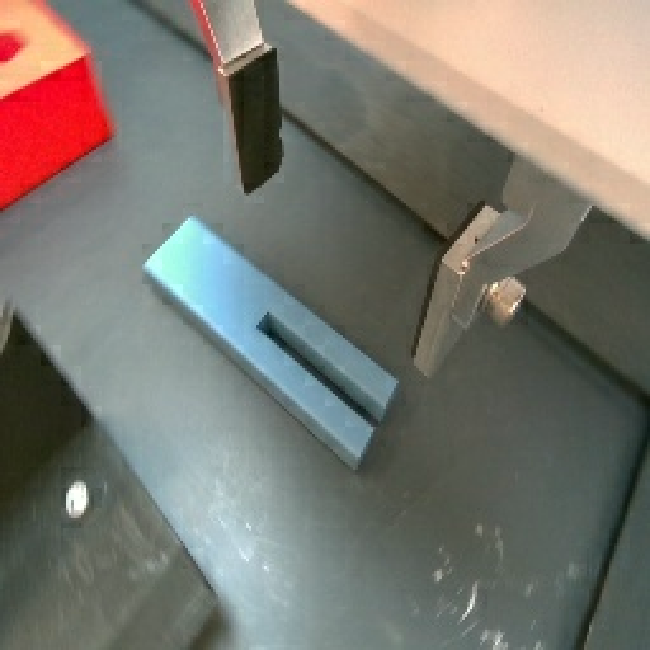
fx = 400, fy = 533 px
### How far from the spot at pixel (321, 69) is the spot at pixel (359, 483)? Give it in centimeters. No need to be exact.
roughly 23 cm

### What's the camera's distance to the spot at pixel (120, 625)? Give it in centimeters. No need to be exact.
It's roughly 16 cm from the lens.

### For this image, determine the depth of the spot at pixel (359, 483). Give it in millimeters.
About 198 mm from the camera.

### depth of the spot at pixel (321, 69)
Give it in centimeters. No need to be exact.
Maybe 30 cm.

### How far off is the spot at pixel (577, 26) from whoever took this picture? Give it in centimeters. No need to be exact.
Roughly 6 cm from the viewpoint.

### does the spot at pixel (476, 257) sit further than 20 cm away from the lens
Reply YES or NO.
NO

